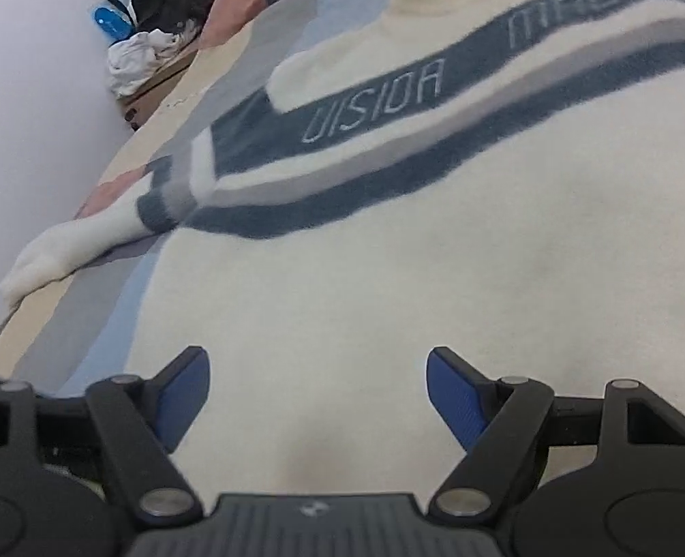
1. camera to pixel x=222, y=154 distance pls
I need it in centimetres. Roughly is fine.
48cm
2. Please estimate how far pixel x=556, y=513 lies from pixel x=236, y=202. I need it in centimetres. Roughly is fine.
36cm
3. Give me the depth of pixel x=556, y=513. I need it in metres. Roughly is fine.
0.05m
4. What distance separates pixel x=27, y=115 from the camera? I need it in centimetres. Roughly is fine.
108cm
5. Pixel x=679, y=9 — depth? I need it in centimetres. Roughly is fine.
20cm
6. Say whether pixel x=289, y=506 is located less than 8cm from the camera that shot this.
Yes
